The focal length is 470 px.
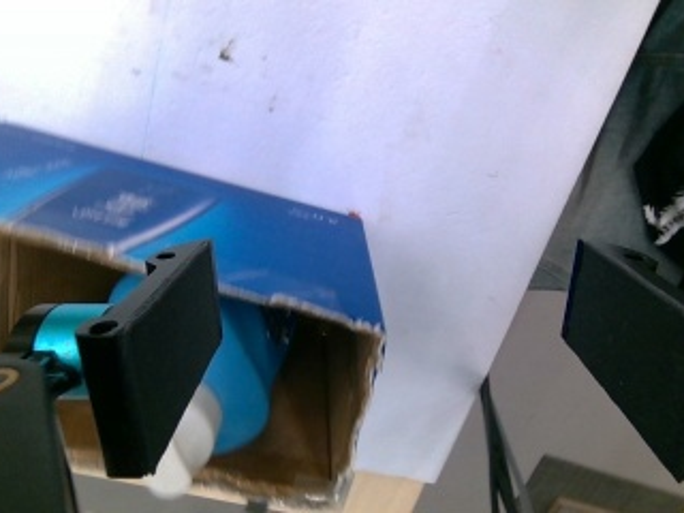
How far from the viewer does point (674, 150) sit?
0.407 metres

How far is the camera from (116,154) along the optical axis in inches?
12.22

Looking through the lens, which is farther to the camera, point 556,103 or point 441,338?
point 441,338

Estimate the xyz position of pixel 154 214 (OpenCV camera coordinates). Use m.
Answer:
(-0.089, -0.020, 0.224)

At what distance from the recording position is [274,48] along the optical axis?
29.9 centimetres

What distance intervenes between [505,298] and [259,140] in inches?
8.81

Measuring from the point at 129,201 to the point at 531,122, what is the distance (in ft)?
0.860

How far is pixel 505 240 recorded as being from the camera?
35.0 centimetres

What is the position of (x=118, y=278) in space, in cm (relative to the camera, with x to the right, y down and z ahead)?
(-15.2, 1.5, 31.9)

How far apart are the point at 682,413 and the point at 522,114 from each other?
284 millimetres

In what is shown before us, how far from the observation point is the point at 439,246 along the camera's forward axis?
0.351 m

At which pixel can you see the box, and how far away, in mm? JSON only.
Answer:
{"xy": [221, 229], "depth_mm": 230}

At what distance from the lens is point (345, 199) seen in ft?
1.101

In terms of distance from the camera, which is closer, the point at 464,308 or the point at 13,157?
the point at 13,157

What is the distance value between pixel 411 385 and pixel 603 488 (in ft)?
4.852

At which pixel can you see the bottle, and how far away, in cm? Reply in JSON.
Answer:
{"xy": [242, 375], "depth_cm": 19.7}

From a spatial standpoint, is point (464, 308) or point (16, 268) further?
point (464, 308)

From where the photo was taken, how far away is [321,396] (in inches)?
11.02

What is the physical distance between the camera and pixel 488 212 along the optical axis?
0.342m
